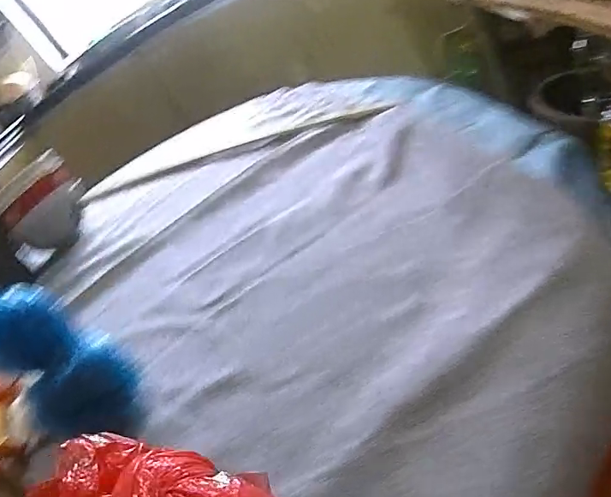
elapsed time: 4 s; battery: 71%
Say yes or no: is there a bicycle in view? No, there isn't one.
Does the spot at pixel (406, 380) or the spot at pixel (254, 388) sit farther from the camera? the spot at pixel (254, 388)
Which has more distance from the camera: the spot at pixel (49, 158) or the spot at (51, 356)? the spot at pixel (49, 158)
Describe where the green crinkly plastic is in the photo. The crinkly plastic at the bottom left is red, not green.
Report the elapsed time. The elapsed time is 4 s.
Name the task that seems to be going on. Unclear, perhaps handling a large cloth
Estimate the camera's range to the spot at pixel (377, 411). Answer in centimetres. 21.5 centimetres
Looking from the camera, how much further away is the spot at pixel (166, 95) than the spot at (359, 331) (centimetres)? 129.6 centimetres
